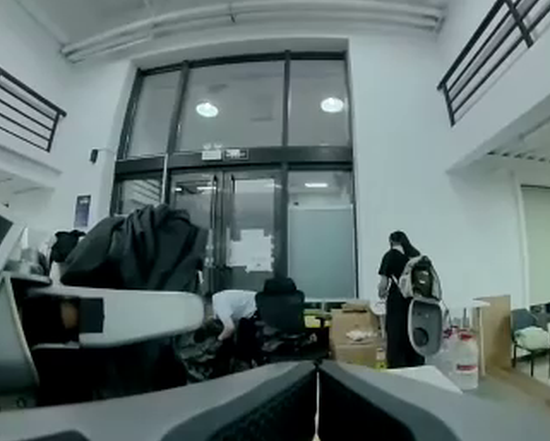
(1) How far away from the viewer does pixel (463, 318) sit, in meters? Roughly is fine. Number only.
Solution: 2.09
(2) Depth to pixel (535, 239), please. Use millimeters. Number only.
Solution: 2397
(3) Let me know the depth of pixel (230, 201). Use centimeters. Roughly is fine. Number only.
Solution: 334
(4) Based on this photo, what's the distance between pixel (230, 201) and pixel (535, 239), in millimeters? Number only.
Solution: 4178
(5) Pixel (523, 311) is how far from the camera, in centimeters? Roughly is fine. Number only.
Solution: 206
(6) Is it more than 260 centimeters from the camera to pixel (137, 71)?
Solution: Yes
